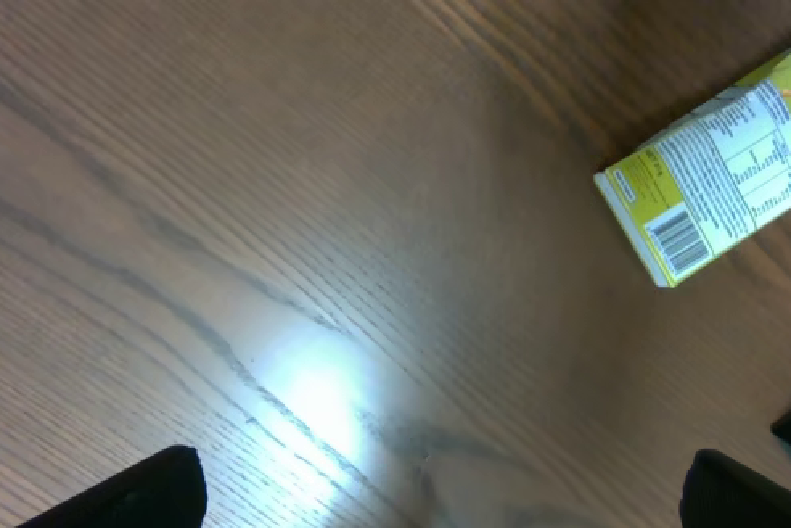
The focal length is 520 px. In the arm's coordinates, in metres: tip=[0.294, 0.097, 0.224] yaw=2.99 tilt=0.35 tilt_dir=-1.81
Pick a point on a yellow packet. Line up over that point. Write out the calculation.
Yellow packet: pixel (783, 134)
Going straight down, the gripper lands at: (425, 302)
Offset right in the picture: about 0.198 m
Offset up in the picture: about 0.101 m
Picture right, in the arm's axes = (cos(yaw), sin(yaw)) = (cos(2.99), sin(2.99)) = (-0.989, 0.151)
Picture up, in the arm's axes = (-sin(yaw), cos(yaw)) = (-0.151, -0.989)
Move = offset right * picture right + offset up * picture up = 0.198 * (-0.989, 0.151) + 0.101 * (-0.151, -0.989) = (-0.211, -0.070) m
Target = tip + move = (0.294, 0.097) + (-0.211, -0.070) = (0.083, 0.027) m
Distance to move = sqrt((-0.211)^2 + (-0.070)^2) = 0.222 m
Lined up already (within 0.02 m)? 0.222 >= 0.02, so no
